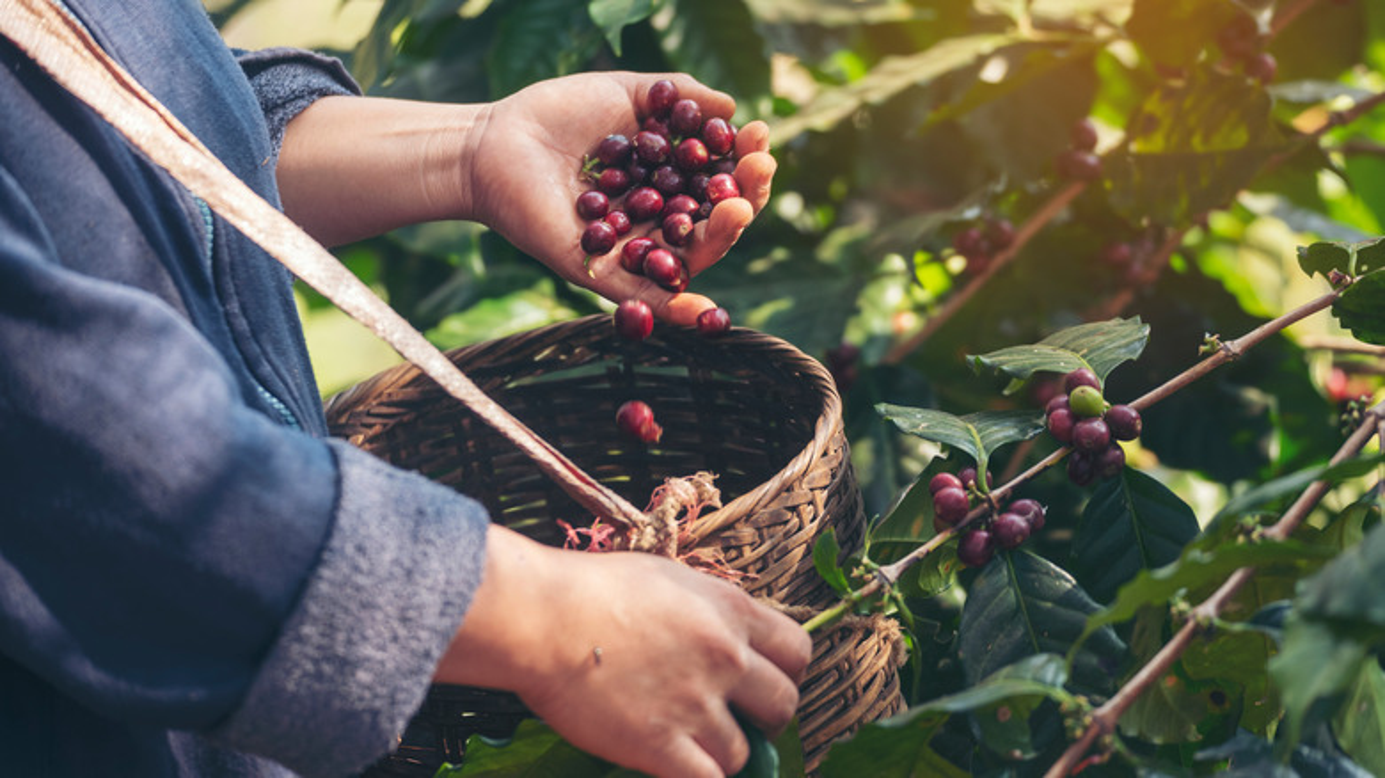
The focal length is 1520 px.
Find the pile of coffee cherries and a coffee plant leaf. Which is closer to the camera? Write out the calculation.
Pile of coffee cherries: pixel (1091, 427), depth ≈ 71.2 cm
Coffee plant leaf: pixel (1201, 574), depth ≈ 59.5 cm
Compare the depths: 59.5 < 71.2
Closer to the camera: coffee plant leaf
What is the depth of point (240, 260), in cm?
70.1
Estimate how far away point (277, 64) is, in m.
0.875
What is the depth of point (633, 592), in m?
0.605
